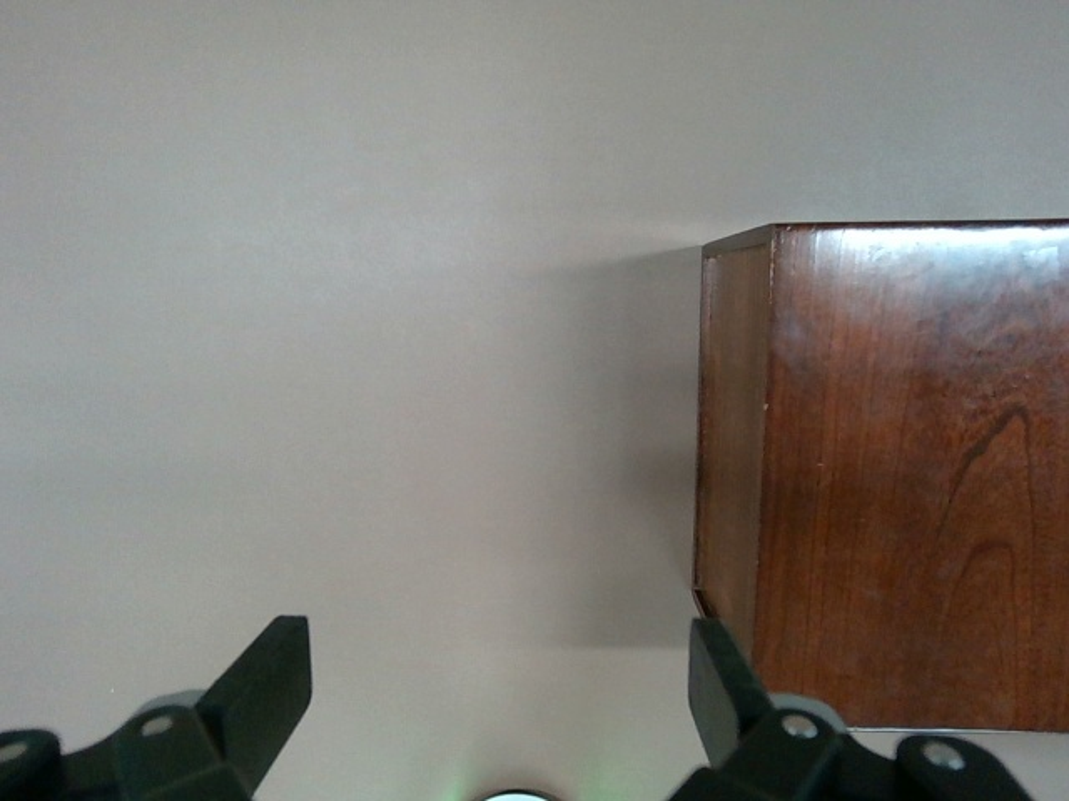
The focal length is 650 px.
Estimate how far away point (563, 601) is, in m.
0.665
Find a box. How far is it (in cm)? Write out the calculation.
Location: (904, 486)
Edge pixels: (881, 224), (881, 725)
Size in the image = 725 - 224 = 501 px
True size ≈ 33.7 cm
Distance = focal length · true size / size in the image = 650 · 33.7 / 501 = 43.7 cm
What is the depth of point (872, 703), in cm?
44.2
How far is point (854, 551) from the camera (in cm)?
42.3
